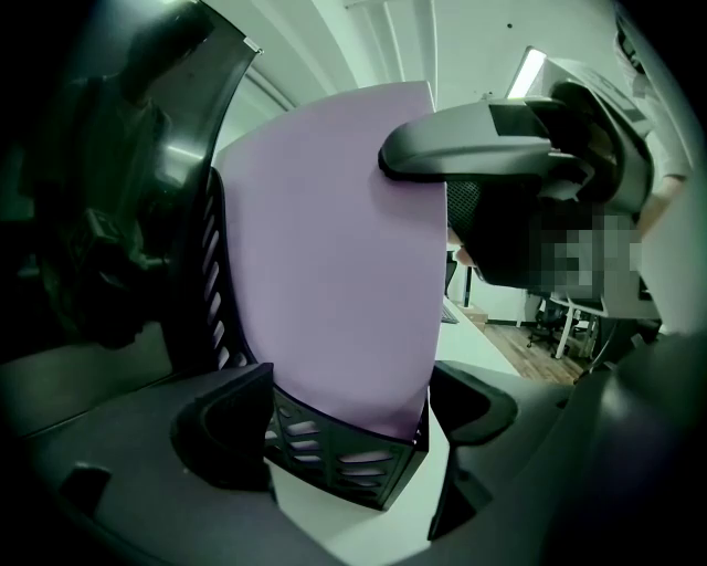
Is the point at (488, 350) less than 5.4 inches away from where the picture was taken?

No

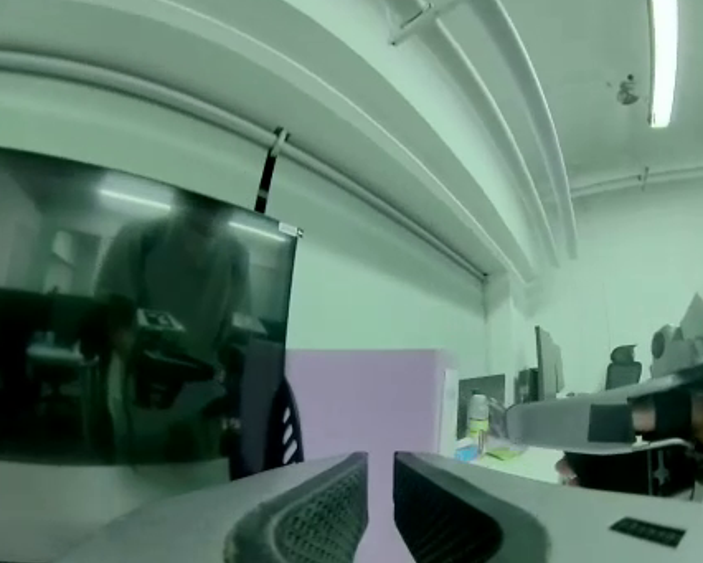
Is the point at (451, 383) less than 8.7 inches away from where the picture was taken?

Yes

